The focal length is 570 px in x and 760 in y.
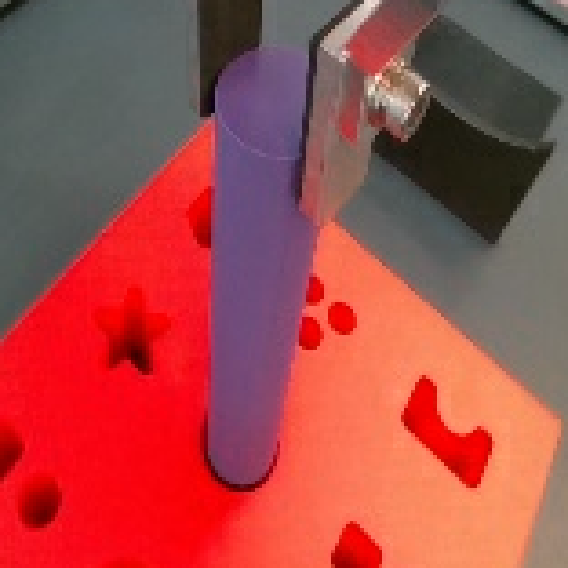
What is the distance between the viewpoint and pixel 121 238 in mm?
292

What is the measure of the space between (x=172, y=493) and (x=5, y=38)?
0.992 ft

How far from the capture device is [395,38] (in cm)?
11.3

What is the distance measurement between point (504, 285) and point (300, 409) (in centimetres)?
19.0

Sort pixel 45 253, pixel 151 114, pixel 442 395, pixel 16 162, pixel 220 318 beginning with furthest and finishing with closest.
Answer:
pixel 151 114, pixel 16 162, pixel 45 253, pixel 442 395, pixel 220 318

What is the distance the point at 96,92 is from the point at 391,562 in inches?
11.79

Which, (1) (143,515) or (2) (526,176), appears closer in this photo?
(1) (143,515)

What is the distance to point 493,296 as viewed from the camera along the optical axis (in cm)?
38.8

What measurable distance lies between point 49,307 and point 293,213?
0.166 m

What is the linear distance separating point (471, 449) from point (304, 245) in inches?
6.73

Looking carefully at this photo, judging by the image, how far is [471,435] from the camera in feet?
0.949

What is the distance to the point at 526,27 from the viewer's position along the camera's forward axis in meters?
0.534

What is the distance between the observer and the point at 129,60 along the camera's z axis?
1.363 feet

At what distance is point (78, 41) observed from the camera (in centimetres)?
41.3

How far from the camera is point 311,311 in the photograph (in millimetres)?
297

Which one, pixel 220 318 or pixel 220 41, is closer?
pixel 220 41

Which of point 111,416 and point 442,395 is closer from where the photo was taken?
point 111,416

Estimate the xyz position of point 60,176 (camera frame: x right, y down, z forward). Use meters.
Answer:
(-0.146, -0.053, 0.359)

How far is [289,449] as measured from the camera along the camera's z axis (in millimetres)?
263

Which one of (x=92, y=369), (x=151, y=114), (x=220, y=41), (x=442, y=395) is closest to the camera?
(x=220, y=41)

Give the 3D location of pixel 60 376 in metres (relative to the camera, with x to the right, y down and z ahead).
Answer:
(-0.102, 0.032, 0.254)

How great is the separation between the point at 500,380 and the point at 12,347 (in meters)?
0.240

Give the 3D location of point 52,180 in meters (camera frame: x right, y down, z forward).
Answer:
(-0.150, -0.050, 0.356)
